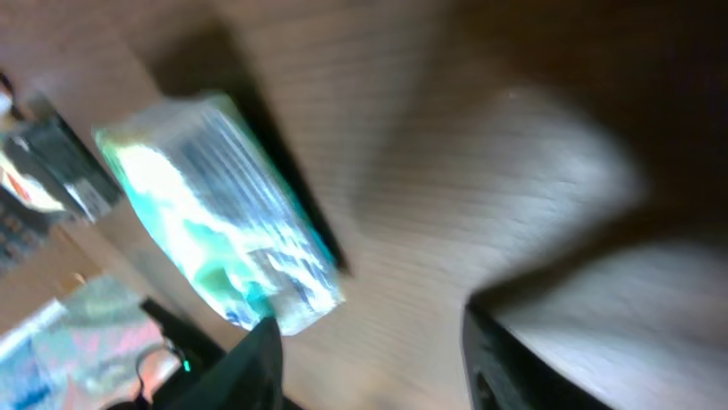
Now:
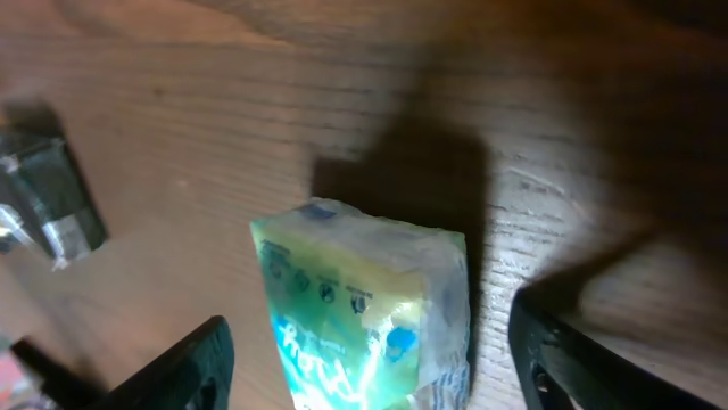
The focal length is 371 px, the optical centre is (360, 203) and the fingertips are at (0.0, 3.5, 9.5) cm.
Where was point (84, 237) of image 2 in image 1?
[100, 194]
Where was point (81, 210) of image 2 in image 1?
[92, 174]
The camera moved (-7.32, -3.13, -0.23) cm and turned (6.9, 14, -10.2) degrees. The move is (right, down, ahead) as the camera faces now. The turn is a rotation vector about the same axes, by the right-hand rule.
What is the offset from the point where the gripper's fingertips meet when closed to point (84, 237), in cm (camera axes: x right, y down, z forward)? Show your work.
Same point in image 1: (100, 194)
Lens distortion: small
Corrected for the turn = (100, 194) rotated by (-6.9, -14, 10.2) degrees = (-62, 175)
Parallax in x = -62 − 84 = -146 px
Pixels from centre = -62 − 360 = -422 px
Depth = (focal length × move right − pixels from centre × move ahead) / parallax = (371 × (-7.32) − (-422) × (-0.23)) / (-146) = (-2715.72 − 97.06) / (-146) = -2812.78 / (-146) = 19.3 cm
Right of the camera ≈ -14.6 cm
Down from the camera ≈ 1.8 cm
From the fingertips = (right, down, depth) − fingertips = (-14.6, 1.8, 19.3) − (0.0, 3.5, 9.5) = (-14.6, -1.7, 9.8) cm
If I closed now, would that point be between the fingertips? no
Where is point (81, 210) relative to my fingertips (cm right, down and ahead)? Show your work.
Same point in image 1: (92, 174)
Lens distortion: small
Corrected for the turn = (92, 174) rotated by (-6.9, -14, 10.2) degrees = (-66, 150)
Parallax in x = -66 − 81 = -147 px
Pixels from centre = -66 − 360 = -426 px
Depth = (focal length × move right − pixels from centre × move ahead) / parallax = (371 × (-7.32) − (-426) × (-0.23)) / (-147) = (-2715.72 − 97.98) / (-147) = -2813.7 / (-147) = 19.1 cm
Right of the camera ≈ -14.6 cm
Down from the camera ≈ 0.3 cm
From the fingertips = (right, down, depth) − fingertips = (-14.6, 0.3, 19.1) − (0.0, 3.5, 9.5) = (-14.6, -3.2, 9.6) cm
If I closed now, would that point be between the fingertips? no
